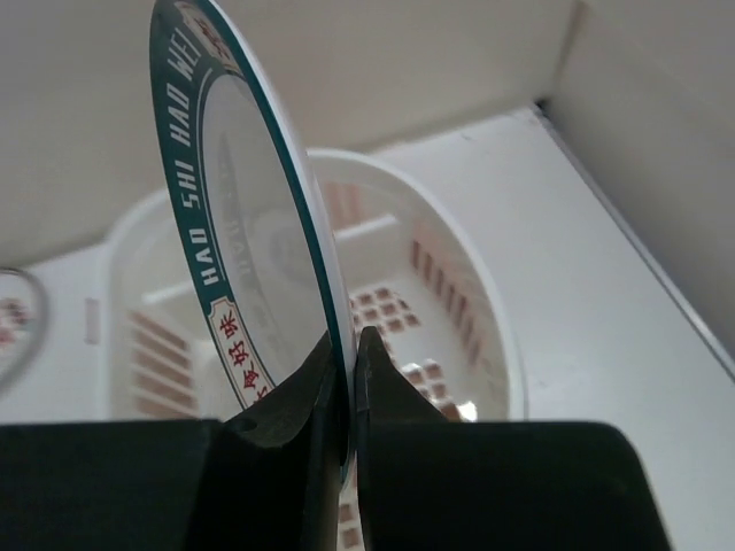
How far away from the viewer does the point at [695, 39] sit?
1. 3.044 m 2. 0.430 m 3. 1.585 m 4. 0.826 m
2. 0.430 m
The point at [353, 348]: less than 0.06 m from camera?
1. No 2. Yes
1. No
